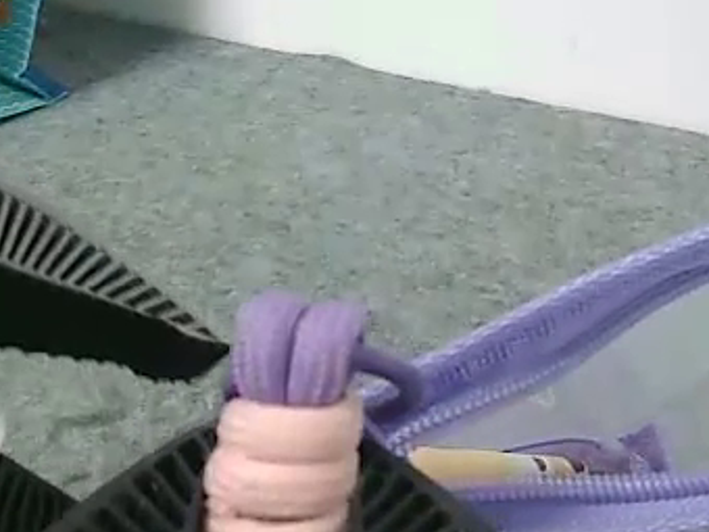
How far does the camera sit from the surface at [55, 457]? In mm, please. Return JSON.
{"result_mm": 373}
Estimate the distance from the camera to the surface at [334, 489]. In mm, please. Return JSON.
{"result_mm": 109}
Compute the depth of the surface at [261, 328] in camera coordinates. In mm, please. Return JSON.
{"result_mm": 112}
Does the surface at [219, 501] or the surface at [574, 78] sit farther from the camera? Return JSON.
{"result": "surface at [574, 78]"}
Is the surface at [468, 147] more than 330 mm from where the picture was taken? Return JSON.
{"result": true}
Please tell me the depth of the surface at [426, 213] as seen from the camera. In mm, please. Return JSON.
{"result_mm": 486}
